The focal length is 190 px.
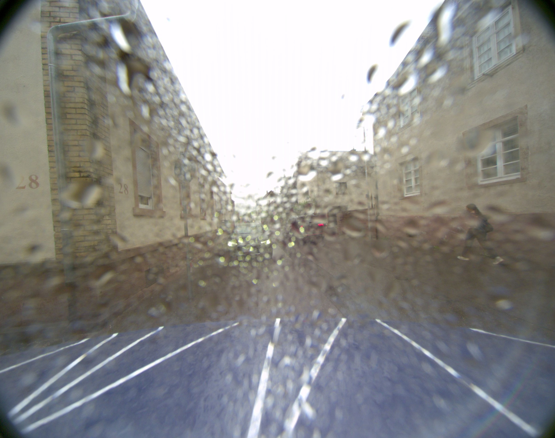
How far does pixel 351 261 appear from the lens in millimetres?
6746

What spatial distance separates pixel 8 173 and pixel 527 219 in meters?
9.77

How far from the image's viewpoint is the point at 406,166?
8300 millimetres

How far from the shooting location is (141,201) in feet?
15.8

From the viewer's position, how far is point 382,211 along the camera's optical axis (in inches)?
388

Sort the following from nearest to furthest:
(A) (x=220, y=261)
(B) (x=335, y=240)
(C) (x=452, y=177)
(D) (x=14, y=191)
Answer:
1. (D) (x=14, y=191)
2. (C) (x=452, y=177)
3. (A) (x=220, y=261)
4. (B) (x=335, y=240)

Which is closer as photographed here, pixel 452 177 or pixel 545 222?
pixel 545 222

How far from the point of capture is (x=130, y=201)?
4.06 meters

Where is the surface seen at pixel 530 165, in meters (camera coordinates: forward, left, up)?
(4.42, -5.72, 1.26)

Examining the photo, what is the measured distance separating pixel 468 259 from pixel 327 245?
587 centimetres

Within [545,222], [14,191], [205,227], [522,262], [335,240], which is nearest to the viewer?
[14,191]

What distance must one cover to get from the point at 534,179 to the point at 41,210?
9.36m

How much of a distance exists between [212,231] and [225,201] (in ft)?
47.4

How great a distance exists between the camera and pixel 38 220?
9.17ft

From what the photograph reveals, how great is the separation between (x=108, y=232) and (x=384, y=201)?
10.4 meters

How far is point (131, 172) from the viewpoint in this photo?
4.16 meters

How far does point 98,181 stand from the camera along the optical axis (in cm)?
319

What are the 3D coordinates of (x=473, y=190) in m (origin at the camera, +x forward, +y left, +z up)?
(5.64, -5.64, 0.90)

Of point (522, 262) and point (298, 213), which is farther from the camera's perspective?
point (298, 213)

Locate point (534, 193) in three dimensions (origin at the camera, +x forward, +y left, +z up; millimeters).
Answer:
(4380, -5761, 629)

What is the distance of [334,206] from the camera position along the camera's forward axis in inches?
824

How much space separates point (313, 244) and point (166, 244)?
256 inches

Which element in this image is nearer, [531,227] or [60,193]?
[60,193]
